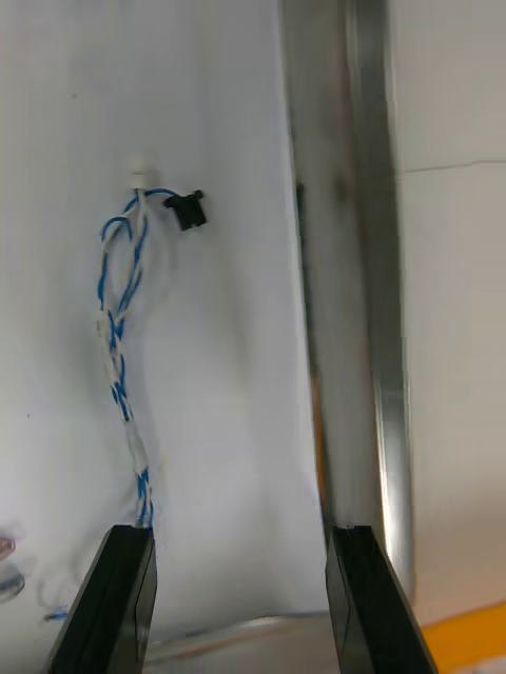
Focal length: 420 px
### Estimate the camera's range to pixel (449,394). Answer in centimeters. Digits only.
17.2

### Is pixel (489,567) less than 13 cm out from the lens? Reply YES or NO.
NO

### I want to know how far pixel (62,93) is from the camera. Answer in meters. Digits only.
0.120

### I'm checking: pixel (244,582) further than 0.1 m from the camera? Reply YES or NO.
YES

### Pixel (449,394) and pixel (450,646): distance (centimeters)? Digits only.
13.7

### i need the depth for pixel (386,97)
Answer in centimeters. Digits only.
14.0

